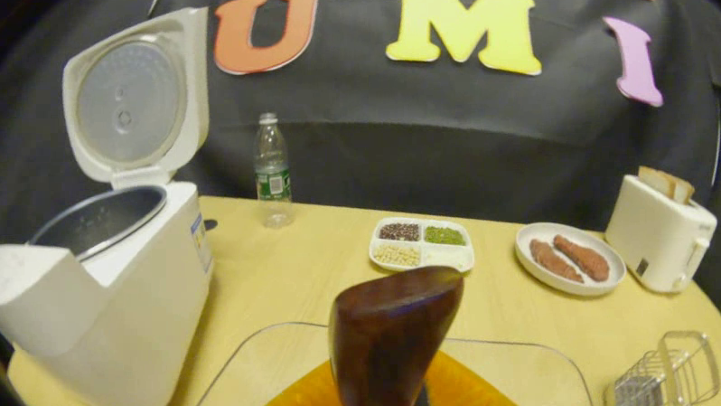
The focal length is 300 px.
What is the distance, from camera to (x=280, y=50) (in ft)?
1.825

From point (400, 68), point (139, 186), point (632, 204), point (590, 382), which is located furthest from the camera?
point (400, 68)

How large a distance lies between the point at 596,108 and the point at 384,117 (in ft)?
1.745

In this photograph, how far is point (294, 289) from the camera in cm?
34.5

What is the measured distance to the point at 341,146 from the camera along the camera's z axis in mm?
637

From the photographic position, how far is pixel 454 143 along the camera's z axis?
1.988 ft

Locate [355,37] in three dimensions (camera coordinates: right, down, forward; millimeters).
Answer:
(-21, -422, 554)

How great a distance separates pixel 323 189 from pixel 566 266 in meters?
0.530

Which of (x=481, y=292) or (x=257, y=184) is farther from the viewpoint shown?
(x=257, y=184)

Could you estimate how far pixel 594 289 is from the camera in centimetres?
28.9

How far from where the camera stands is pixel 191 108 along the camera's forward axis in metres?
0.273

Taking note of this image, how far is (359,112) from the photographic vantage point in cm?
61.0

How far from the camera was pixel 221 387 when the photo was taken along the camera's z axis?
0.637 ft

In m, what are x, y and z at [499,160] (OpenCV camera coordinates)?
(0.308, -0.115, 0.600)

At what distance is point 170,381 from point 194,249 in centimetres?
15.3

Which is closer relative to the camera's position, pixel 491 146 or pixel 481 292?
pixel 481 292

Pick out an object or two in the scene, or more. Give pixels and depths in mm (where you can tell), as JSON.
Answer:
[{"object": "wire holder", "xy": [658, 390]}, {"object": "dark wooden spoon", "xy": [392, 335], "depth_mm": 57}, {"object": "open cooker", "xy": [104, 309]}, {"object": "clear tray", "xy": [238, 363]}, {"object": "water bottle", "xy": [273, 168]}]

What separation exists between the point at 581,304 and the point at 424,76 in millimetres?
572
